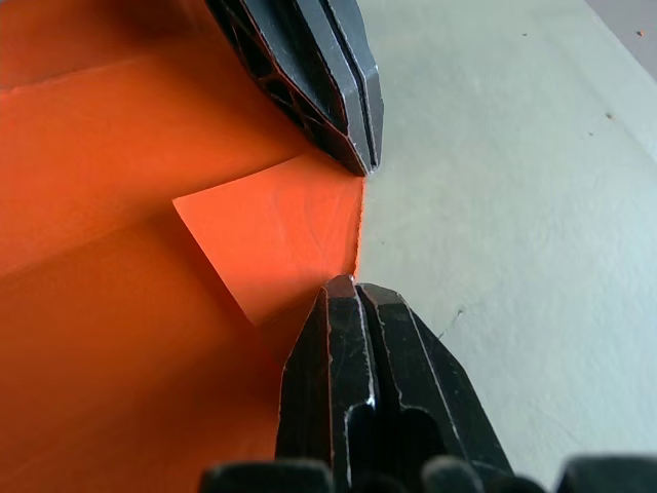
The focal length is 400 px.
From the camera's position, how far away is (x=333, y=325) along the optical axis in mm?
72

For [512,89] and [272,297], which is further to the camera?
[512,89]

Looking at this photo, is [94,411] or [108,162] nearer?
[94,411]

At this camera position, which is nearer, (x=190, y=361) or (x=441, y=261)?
(x=190, y=361)

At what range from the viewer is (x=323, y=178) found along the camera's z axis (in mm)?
119

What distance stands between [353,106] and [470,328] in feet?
0.22

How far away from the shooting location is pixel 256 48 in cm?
10.5

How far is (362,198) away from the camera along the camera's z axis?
119mm

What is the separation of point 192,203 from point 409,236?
61mm

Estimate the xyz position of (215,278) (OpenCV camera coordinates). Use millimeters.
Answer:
(-28, 9, 99)

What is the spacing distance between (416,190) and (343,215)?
2.6 cm

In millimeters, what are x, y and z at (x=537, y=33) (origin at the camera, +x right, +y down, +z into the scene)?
(88, -89, 167)

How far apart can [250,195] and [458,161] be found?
69 millimetres

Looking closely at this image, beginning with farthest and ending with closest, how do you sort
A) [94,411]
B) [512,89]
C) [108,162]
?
[512,89] → [108,162] → [94,411]

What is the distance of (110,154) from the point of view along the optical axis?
110mm

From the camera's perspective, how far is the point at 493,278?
0.380ft

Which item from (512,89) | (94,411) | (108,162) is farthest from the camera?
(512,89)

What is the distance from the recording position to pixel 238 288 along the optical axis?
0.324ft

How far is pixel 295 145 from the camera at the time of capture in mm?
124

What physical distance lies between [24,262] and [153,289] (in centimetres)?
3.1

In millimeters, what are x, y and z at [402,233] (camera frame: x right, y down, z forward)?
(22, -3, 117)

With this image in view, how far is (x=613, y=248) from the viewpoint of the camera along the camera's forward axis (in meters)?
0.13

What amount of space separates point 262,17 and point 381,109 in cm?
4.0
